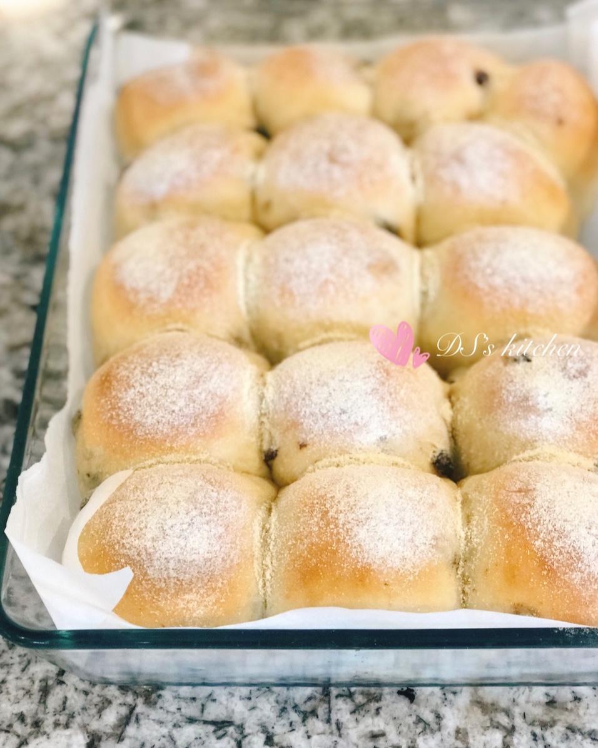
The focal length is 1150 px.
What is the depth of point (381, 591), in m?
0.39
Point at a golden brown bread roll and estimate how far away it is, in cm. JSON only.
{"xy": [178, 543], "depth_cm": 40.0}
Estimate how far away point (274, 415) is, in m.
0.44
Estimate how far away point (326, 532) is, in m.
0.40
